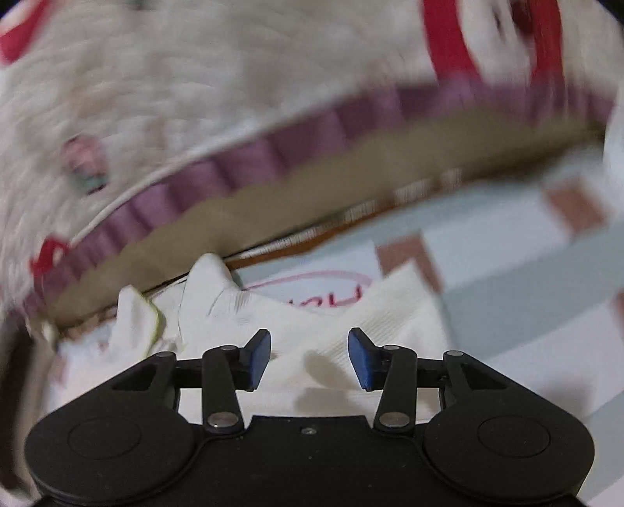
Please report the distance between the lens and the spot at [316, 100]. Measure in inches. 7.8 in.
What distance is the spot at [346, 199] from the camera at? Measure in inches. 11.2 in.
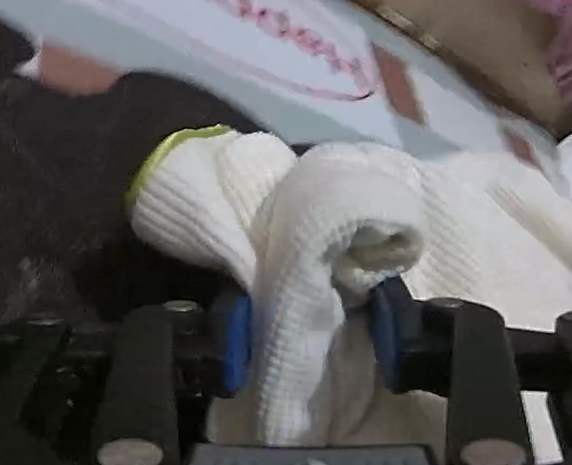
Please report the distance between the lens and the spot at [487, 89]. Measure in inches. 22.2 in.
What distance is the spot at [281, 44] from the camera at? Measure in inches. 13.1 in.
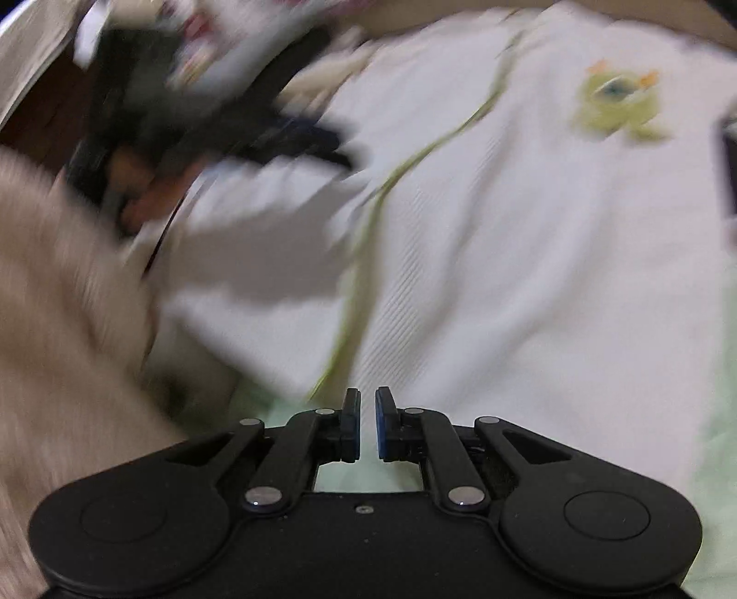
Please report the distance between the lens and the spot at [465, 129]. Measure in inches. 11.9 in.
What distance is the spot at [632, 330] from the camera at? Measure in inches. 6.2 in.
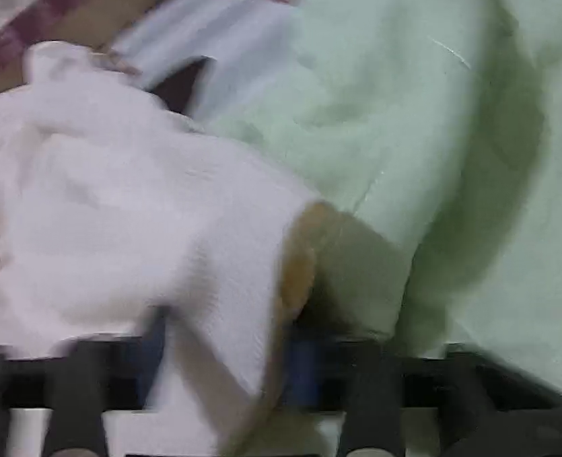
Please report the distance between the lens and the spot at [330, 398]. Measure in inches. 3.8 in.
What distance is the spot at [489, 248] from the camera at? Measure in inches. 6.4 in.
